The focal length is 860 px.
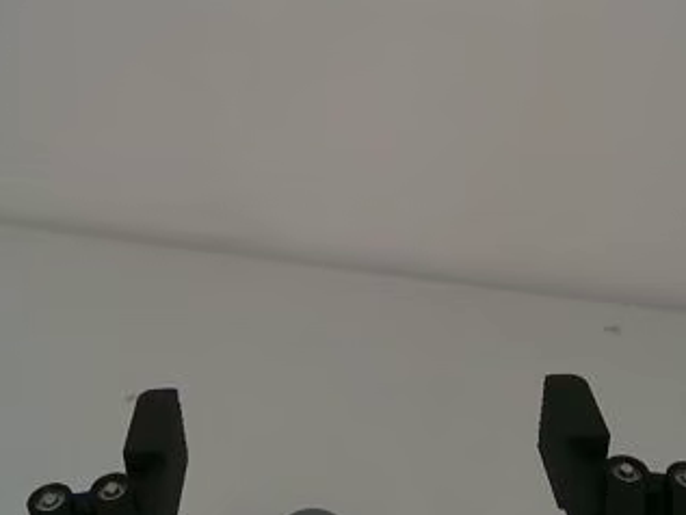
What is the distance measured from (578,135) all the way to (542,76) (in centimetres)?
4.1

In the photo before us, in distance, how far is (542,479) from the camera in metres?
0.399

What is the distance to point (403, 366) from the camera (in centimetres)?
45.8

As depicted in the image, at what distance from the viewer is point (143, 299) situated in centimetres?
49.9

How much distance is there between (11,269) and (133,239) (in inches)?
3.36

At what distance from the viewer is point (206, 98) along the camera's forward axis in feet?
1.687

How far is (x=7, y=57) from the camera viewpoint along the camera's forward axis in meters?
0.525

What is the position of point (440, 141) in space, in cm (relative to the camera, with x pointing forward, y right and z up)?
(50.2, 5.7, 6.8)

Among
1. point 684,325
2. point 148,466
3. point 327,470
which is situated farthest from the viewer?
point 684,325

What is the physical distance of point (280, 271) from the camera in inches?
20.69

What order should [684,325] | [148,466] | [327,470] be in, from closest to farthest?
[148,466] → [327,470] → [684,325]

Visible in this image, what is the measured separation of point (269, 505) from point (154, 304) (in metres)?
0.161

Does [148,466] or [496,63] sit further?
[496,63]

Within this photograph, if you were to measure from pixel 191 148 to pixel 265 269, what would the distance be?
0.090 meters

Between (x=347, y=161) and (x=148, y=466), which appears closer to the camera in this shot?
(x=148, y=466)

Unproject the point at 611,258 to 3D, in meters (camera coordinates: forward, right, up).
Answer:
(0.520, 0.162, 0.000)

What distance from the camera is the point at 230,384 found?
0.442 metres

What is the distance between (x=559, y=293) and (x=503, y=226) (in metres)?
0.057

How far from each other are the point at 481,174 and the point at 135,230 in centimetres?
23.3

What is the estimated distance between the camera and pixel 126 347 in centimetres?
46.3

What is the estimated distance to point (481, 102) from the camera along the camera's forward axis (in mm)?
484

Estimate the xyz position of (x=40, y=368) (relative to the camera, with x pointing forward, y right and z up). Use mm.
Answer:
(446, -160, -59)

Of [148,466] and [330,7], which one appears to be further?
[330,7]
